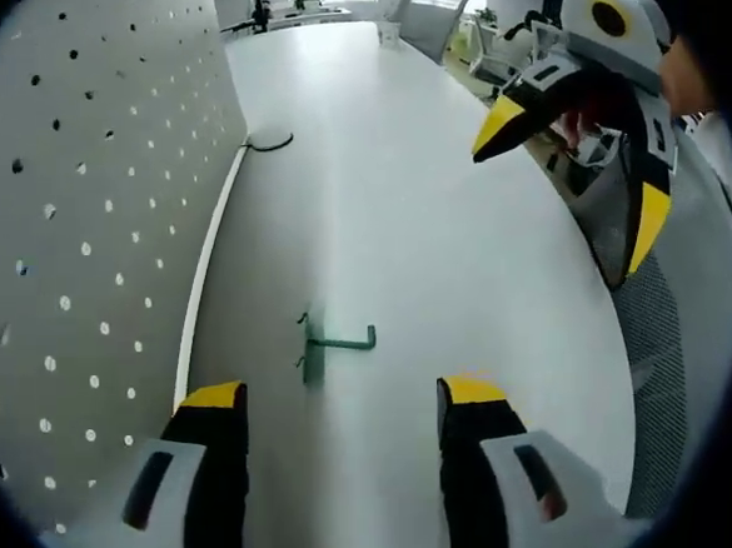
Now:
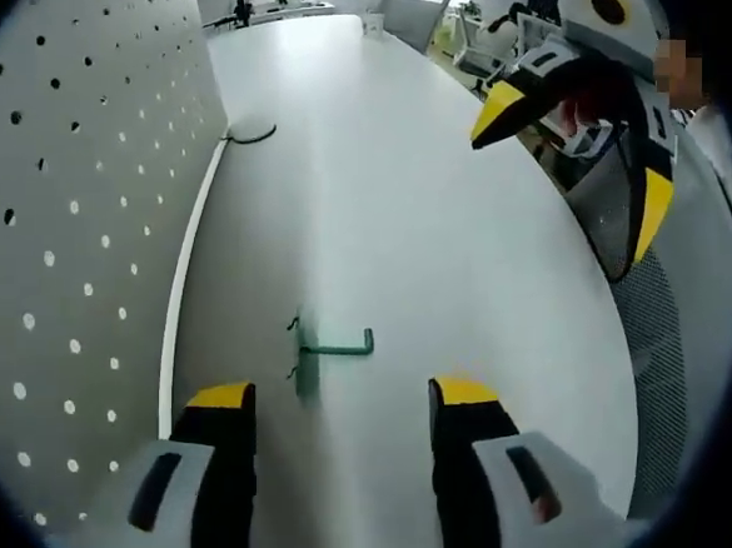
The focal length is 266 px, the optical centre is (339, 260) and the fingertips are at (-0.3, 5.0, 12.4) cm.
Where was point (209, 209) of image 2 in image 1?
[229, 214]
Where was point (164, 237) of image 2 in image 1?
[187, 236]
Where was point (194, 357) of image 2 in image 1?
[211, 349]
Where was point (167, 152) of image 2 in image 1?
[190, 158]
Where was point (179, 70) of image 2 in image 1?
[201, 81]
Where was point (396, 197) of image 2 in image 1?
[404, 204]
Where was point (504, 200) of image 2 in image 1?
[509, 209]
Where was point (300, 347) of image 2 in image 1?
[308, 340]
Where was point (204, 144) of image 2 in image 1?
[225, 152]
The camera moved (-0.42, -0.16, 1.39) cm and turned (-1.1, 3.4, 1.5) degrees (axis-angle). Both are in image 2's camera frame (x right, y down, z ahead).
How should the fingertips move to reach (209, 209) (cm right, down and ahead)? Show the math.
Same point in image 1: (229, 214)
Lens distortion: small
With the camera's turn undone = (229, 214) rotated by (1.1, -3.4, -1.5) degrees = (208, 211)
Shift in y = 211 − 209 = 2 px, too small to triangulate
Estimated depth ≈ 19.9 cm
Right of the camera ≈ -10.8 cm
Down from the camera ≈ -4.3 cm
From the fingertips = (right, down, depth) − fingertips = (-10.8, -4.3, 19.9) − (-0.3, 5.0, 12.4) = (-10.5, -9.3, 7.5) cm
Between the fingers? no
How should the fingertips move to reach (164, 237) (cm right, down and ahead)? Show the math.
Same point in image 1: (187, 236)
Lens distortion: too large to triangulate
Estimated depth ≈ 14.4 cm
Right of the camera ≈ -11.3 cm
Down from the camera ≈ -1.5 cm
From the fingertips = (right, down, depth) − fingertips = (-11.3, -1.5, 14.4) − (-0.3, 5.0, 12.4) = (-11.0, -6.5, 2.0) cm
Between the fingers? no
